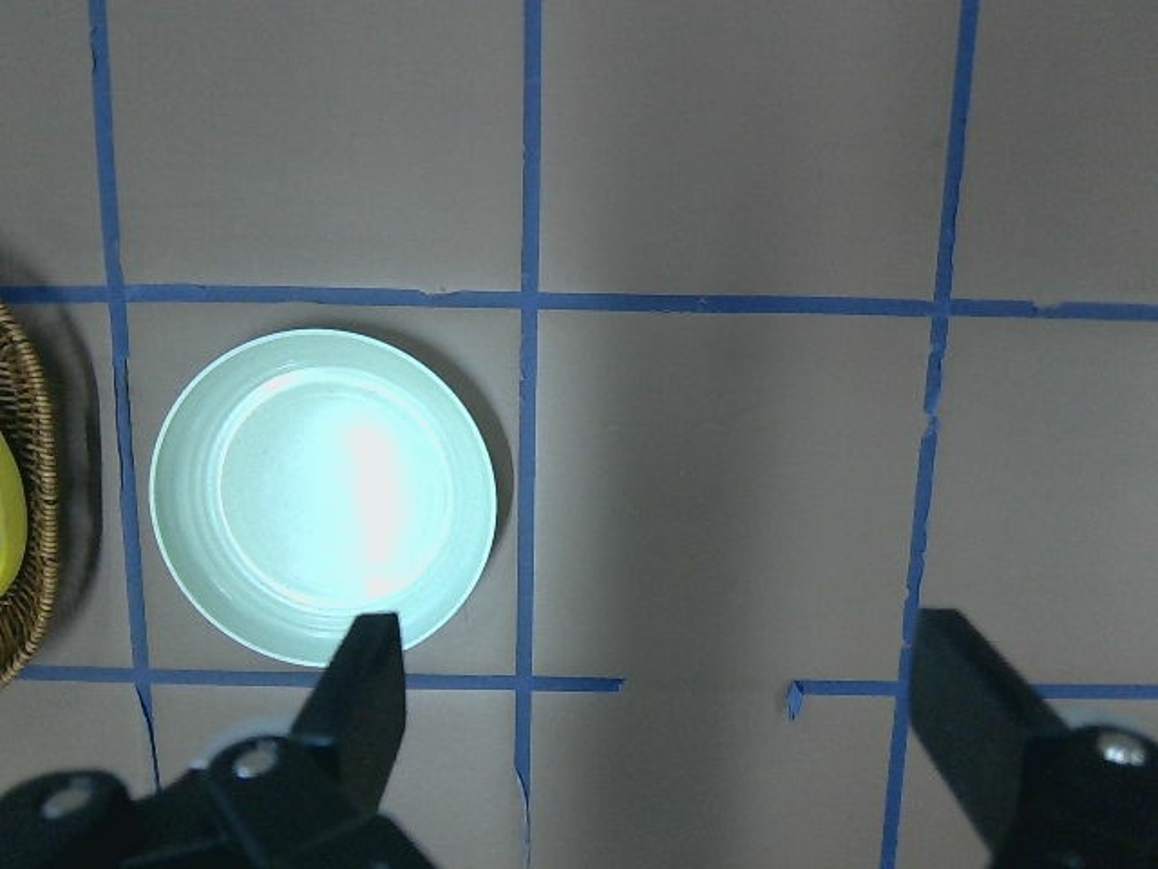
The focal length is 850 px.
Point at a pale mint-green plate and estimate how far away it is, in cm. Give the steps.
Position in the image: (322, 478)
Edges: (154, 529), (489, 460)
Apparent size = √((489 - 154)² + (529 - 460)²) = 342 px
Actual size ≈ 19.8 cm
Distance = focal length × actual size / apparent size = 850 × 19.8 / 342 = 49.2 cm
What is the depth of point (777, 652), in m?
0.53
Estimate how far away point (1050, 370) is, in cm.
49.8
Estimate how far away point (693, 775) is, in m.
0.54
